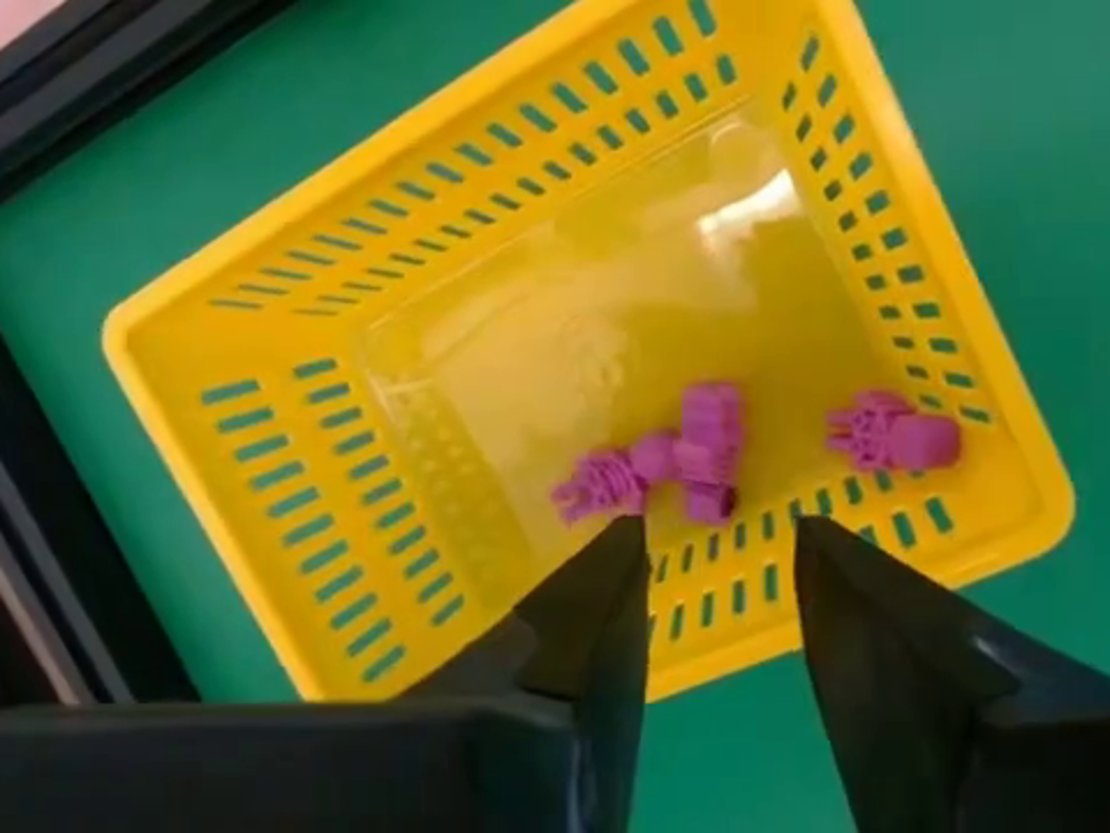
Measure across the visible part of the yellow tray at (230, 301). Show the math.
Physical span ≈ 13.8 cm
Edges: (219, 549), (949, 215)
Span in pixels = √((949 - 219)² + (549 - 215)²) = 803 px
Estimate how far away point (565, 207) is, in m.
0.173
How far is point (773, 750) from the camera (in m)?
0.191
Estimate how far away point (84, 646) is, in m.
0.207
